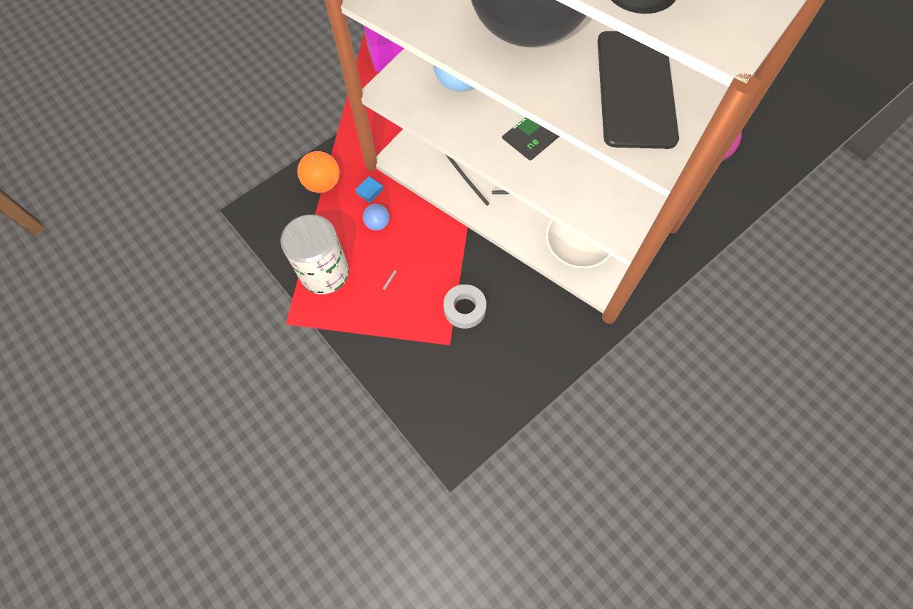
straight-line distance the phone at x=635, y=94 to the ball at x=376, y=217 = 16.6in
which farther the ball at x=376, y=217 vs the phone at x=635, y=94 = The ball
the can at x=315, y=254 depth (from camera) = 31.3in
